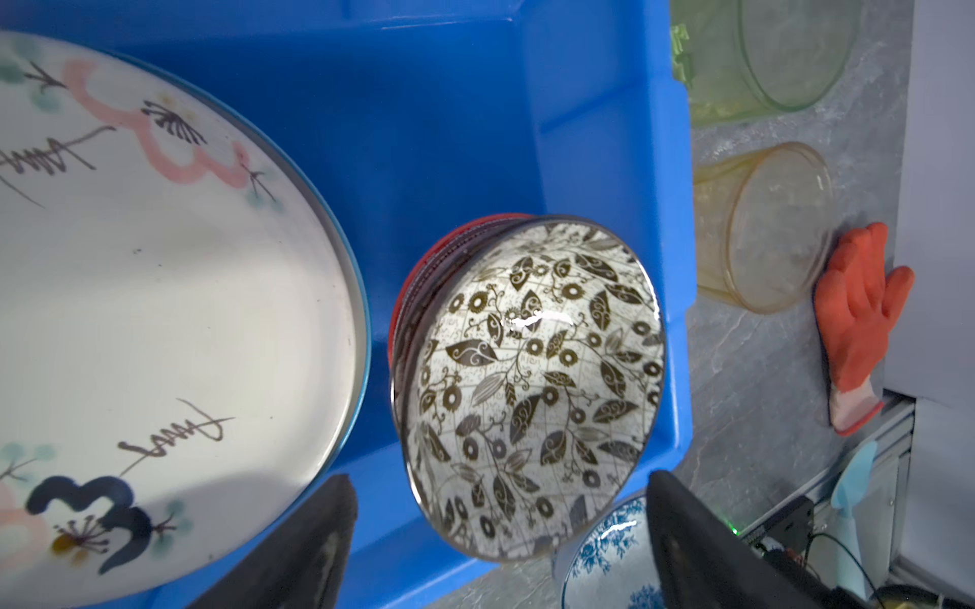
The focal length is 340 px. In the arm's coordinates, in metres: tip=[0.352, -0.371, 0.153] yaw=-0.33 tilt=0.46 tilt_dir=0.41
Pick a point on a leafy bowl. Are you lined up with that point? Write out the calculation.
Leafy bowl: at (532, 384)
Where the gripper would land: (441, 400)
Error right in the picture: about 0.050 m
Error up in the picture: about -0.004 m
Picture right, in the arm's axes = (cos(yaw), sin(yaw)) = (cos(-0.33), sin(-0.33)) = (0.946, -0.324)
Picture up, in the arm's axes = (-sin(yaw), cos(yaw)) = (0.324, 0.946)
Move = error right * picture right + error up * picture up = 0.050 * (0.946, -0.324) + (-0.004) * (0.324, 0.946) = (0.046, -0.020) m
Goal = tip + move = (0.352, -0.371) + (0.046, -0.020) = (0.398, -0.391) m
Distance to move = sqrt(0.046^2 + (-0.020)^2) = 0.050 m
Lined up (within 0.02 m)? 0.050 >= 0.02, so no
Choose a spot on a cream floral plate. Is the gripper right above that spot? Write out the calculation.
Cream floral plate: at (158, 316)
Where the gripper would land: (441, 400)
Error right in the picture: about -0.110 m
Error up in the picture: about 0.036 m
Picture right, in the arm's axes = (cos(yaw), sin(yaw)) = (cos(-0.33), sin(-0.33)) = (0.946, -0.324)
Picture up, in the arm's axes = (-sin(yaw), cos(yaw)) = (0.324, 0.946)
Move = error right * picture right + error up * picture up = -0.110 * (0.946, -0.324) + 0.036 * (0.324, 0.946) = (-0.092, 0.070) m
Goal = tip + move = (0.352, -0.371) + (-0.092, 0.070) = (0.260, -0.301) m
Distance to move = sqrt((-0.092)^2 + 0.070^2) = 0.116 m
Lined up (within 0.02 m)? 0.116 >= 0.02, so no
